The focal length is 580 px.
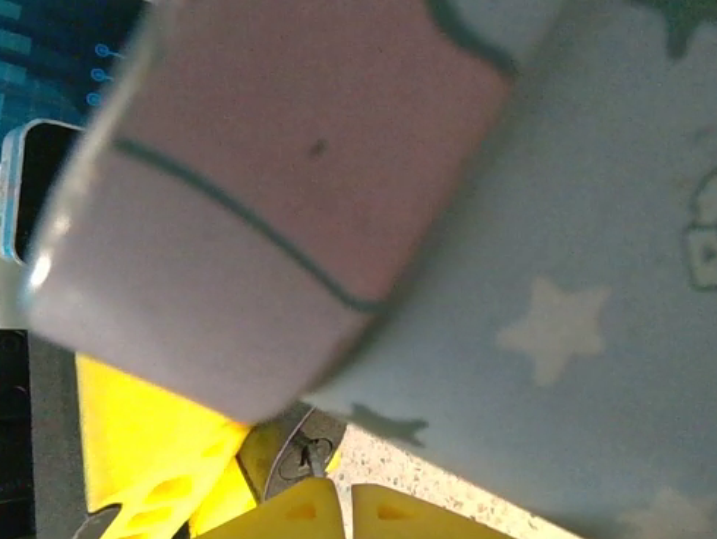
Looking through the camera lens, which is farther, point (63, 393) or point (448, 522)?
point (63, 393)

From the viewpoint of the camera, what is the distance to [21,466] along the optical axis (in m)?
0.137

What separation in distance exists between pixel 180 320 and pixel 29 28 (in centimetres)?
88.6

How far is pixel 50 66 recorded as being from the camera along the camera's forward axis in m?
0.763

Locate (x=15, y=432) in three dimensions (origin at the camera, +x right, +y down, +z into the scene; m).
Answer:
(-0.086, 0.041, 0.139)

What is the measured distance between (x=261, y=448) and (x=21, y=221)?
0.343 feet

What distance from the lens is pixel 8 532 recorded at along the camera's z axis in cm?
13.3

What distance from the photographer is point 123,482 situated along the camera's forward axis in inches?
3.77

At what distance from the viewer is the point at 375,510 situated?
3.09 inches

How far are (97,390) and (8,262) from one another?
85 millimetres

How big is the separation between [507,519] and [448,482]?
30 mm

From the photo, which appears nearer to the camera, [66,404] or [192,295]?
[192,295]

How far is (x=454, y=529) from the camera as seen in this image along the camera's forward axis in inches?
2.83

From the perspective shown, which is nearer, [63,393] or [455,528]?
[455,528]

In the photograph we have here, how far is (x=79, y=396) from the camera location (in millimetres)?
101

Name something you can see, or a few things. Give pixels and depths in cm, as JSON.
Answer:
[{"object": "key", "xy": [308, 457], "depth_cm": 11.0}]

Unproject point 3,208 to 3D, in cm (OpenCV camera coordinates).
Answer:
(-10.2, -1.7, 16.2)

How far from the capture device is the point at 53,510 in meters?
0.109
